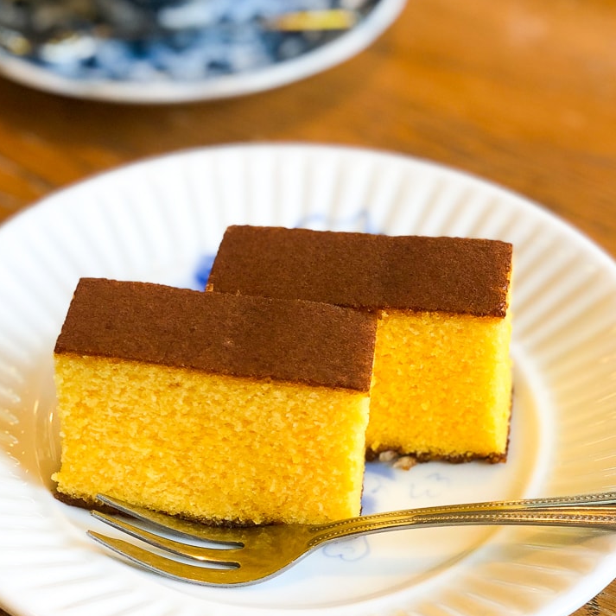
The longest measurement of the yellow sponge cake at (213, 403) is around 6.5 cm.
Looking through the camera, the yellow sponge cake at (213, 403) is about 31.3 cm away.
